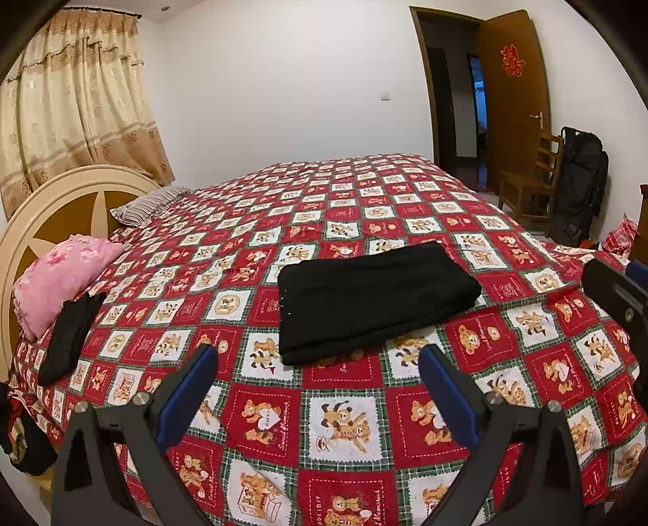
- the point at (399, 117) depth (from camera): 187.8 cm
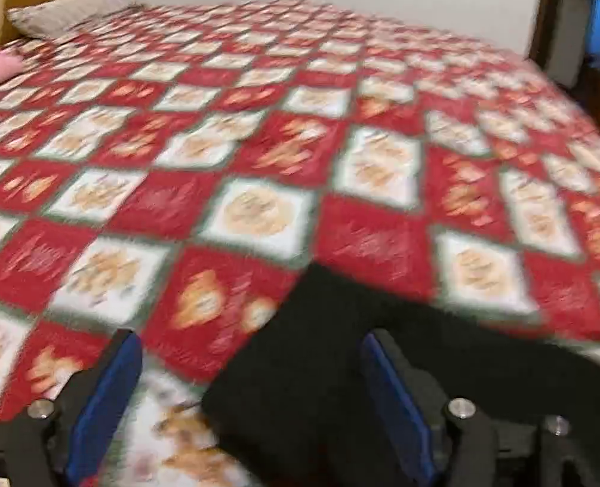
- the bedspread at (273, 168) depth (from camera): 34.7 cm
